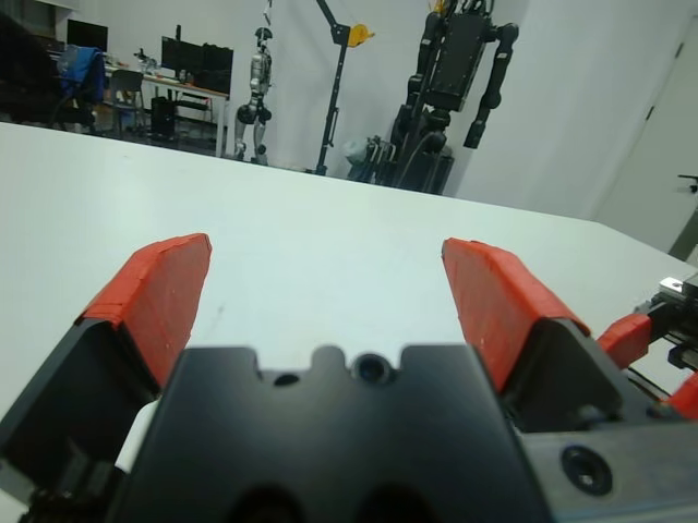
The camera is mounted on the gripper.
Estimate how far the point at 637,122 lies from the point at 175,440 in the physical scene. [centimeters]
304.0 cm
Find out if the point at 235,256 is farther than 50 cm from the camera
Nope.
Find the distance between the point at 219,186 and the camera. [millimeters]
It's roughly 461 mm from the lens.
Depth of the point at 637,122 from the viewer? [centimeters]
About 207.4 cm.
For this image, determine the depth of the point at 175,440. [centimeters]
Roughly 4.6 cm.
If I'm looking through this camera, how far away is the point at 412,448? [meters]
Looks like 0.045 m.
